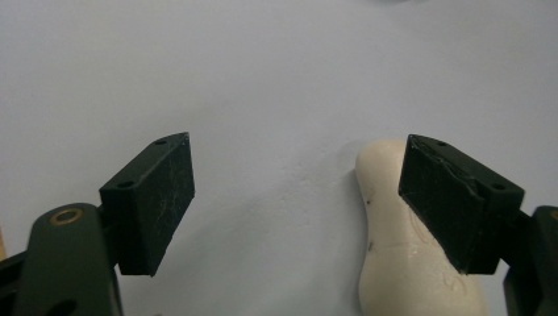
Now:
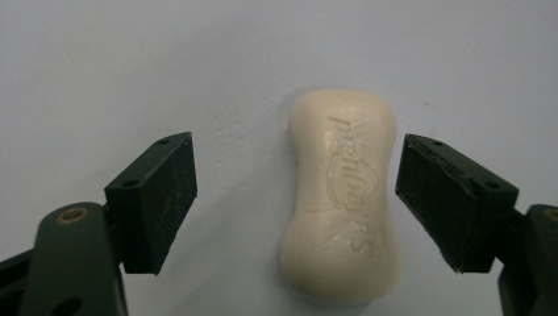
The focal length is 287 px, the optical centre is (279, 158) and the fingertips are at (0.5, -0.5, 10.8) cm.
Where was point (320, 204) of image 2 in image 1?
[407, 238]
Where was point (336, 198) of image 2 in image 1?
[421, 232]
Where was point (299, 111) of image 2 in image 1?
[369, 152]
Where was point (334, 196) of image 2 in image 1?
[419, 231]
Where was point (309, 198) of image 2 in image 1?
[393, 232]
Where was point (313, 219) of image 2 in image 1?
[402, 252]
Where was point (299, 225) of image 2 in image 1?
[384, 259]
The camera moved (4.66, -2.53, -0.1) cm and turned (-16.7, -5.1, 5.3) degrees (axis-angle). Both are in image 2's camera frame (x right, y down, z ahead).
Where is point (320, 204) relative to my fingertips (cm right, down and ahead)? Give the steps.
Match in image 1: (407, 238)
Lens distortion: small
With the camera's turn undone = (407, 238) rotated by (16.7, 5.1, -5.3) degrees = (437, 141)
Parallax in x = 437 − 320 = 117 px
Pixels from centre = 437 − 279 = 158 px
Depth = (focal length × move right − pixels from centre × move ahead) ÷ parallax = (287 × 4.66 − 158 × (-0.1)) ÷ 117 = (1337.42 − (-15.8)) ÷ 117 = 1353.22 ÷ 117 = 11.6 cm
Right of the camera = (x − centre x) × depth ÷ focal length = (320 − 279) × 11.6 ÷ 287 = 1.7 cm
Down from the camera = (y − centre y) × depth ÷ focal length = (204 − 158) × 11.6 ÷ 287 = 1.9 cm
Offset = (right, down, depth) − fingertips = (1.7, 1.9, 11.6) − (0.5, -0.5, 10.8) = (1.2, 2.4, 0.8) cm
Between the fingers? no
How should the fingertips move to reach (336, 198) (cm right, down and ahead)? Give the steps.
Match in image 1: (421, 232)
Lens distortion: small
With the camera's turn undone = (421, 232) rotated by (16.7, 5.1, -5.3) degrees = (453, 133)
Parallax in x = 453 − 336 = 117 px
Pixels from centre = 453 − 279 = 174 px
Depth = (focal length × move right − pixels from centre × move ahead) ÷ parallax = (287 × 4.66 − 174 × (-0.1)) ÷ 117 = (1337.42 − (-17.4)) ÷ 117 = 1354.82 ÷ 117 = 11.6 cm
Right of the camera = (x − centre x) × depth ÷ focal length = (336 − 279) × 11.6 ÷ 287 = 2.3 cm
Down from the camera = (y − centre y) × depth ÷ focal length = (198 − 158) × 11.6 ÷ 287 = 1.6 cm
Offset = (right, down, depth) − fingertips = (2.3, 1.6, 11.6) − (0.5, -0.5, 10.8) = (1.8, 2.1, 0.8) cm
Between the fingers? no
